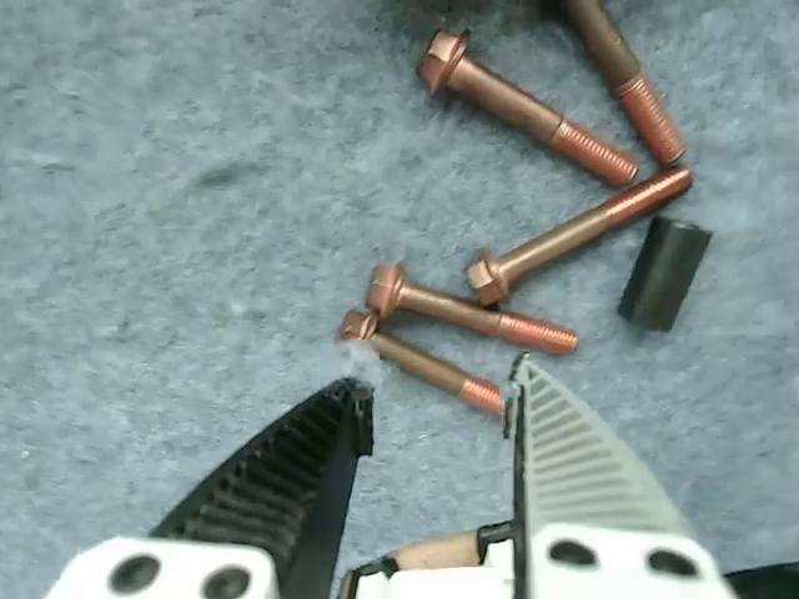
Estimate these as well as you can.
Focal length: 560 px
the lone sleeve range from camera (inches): 6.9
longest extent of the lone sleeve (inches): 1.4
